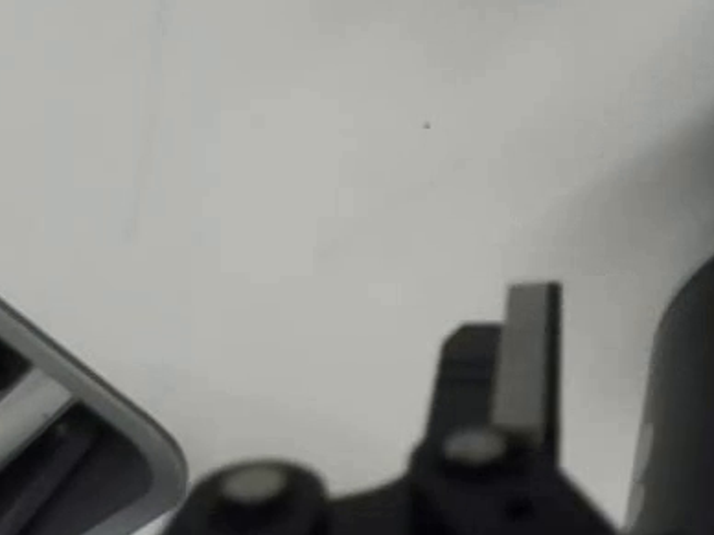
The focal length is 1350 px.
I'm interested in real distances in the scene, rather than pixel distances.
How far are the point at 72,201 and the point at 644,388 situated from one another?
116 millimetres

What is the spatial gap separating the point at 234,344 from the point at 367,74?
0.240 feet

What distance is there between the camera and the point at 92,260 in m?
0.280

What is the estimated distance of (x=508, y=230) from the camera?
24.7cm

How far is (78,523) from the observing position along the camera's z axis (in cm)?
32.3

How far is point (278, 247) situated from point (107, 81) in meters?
0.044

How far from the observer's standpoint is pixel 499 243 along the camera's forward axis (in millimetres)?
249

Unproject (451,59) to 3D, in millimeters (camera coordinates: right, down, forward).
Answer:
(16, -35, 229)

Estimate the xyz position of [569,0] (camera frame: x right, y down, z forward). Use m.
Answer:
(0.034, -0.044, 0.216)

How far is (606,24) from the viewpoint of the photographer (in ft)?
0.711

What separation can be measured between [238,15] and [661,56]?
7.3 cm

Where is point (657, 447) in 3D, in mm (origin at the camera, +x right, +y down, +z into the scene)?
(48, 29, 212)

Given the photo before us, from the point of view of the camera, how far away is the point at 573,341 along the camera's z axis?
0.845 ft

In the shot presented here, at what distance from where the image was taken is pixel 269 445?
29.8 centimetres

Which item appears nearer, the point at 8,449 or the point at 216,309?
the point at 216,309

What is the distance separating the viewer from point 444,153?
0.241 meters

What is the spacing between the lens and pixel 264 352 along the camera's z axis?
28.2 centimetres

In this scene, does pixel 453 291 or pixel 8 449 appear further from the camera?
pixel 8 449

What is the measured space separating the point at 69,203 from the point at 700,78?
4.93 inches
